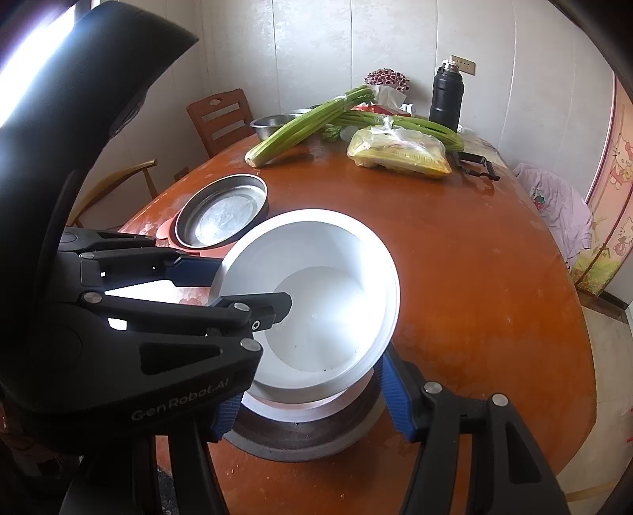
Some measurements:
* **real distance the spot at pixel (374, 403) to the wide grey metal dish at (301, 444):** 5.3 cm.
* **real distance the spot at pixel (187, 326) to the spot at pixel (408, 273):** 24.8 cm.
* **real distance the spot at pixel (191, 158) to the spot at pixel (378, 235):** 136.3 cm.
* **real distance the spot at pixel (326, 280) to the spot at pixel (334, 243):** 2.7 cm.
